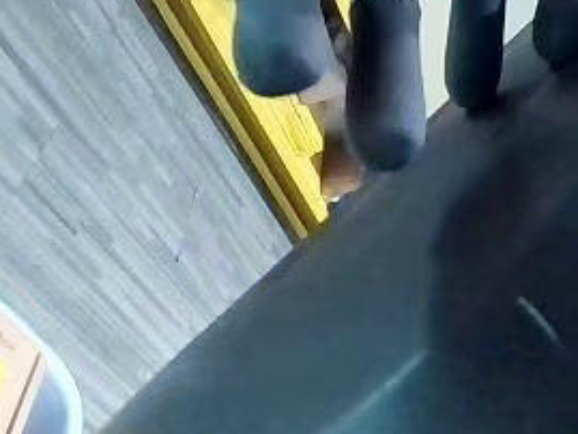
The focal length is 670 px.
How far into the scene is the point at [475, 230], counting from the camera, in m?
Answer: The camera is 0.134 m from the point at [475, 230].
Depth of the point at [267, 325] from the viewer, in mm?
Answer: It's 144 mm away.
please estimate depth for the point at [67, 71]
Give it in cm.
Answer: Depth: 137.2 cm.
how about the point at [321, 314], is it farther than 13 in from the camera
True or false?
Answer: False.
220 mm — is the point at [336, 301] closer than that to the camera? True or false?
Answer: True.
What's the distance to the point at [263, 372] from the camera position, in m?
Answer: Approximately 0.133 m.
